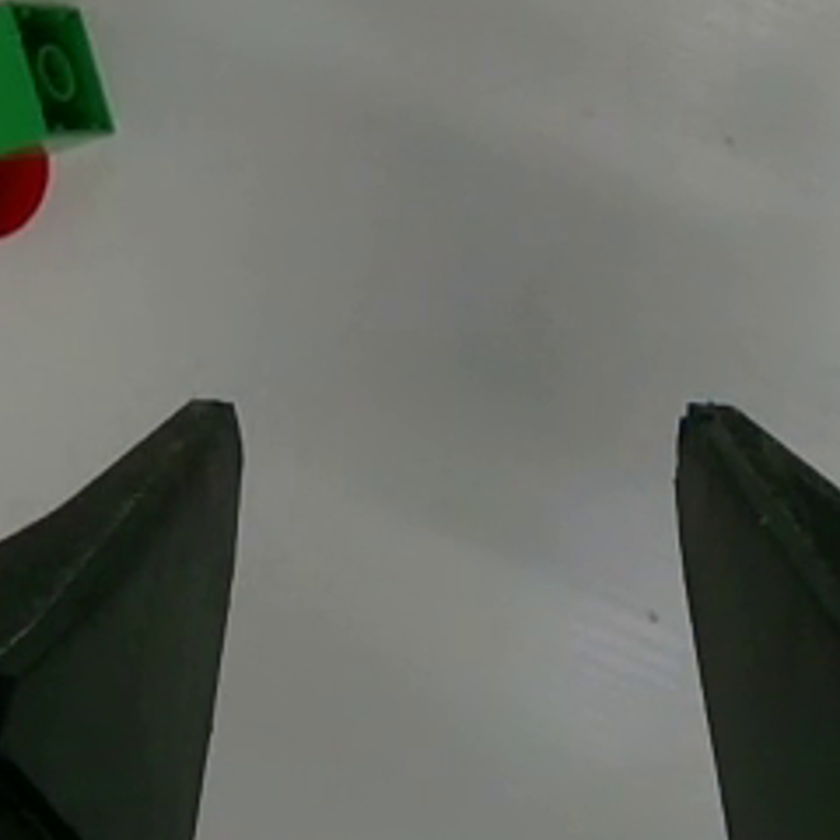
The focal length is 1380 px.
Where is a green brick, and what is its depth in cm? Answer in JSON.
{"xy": [22, 75], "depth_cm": 29.9}
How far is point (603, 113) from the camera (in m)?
0.30
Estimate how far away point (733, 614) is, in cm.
11.8
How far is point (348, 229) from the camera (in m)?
0.32
